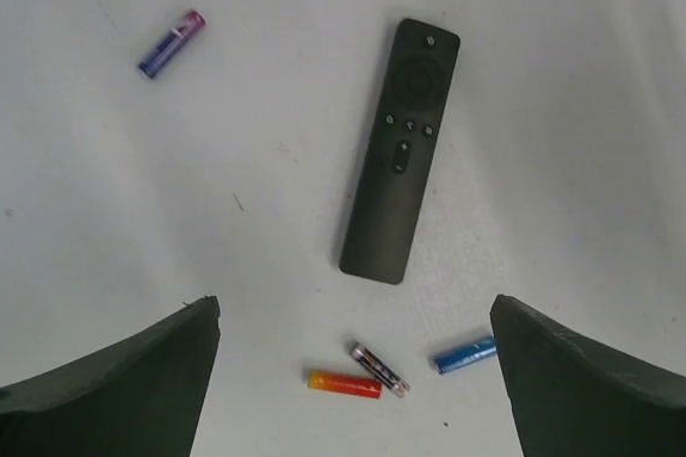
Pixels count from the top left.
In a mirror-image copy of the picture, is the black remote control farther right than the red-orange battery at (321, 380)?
No
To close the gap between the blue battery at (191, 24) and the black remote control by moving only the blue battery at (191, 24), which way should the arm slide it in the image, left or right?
Right
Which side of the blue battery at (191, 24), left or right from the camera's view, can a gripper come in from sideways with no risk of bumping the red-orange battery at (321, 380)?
Left
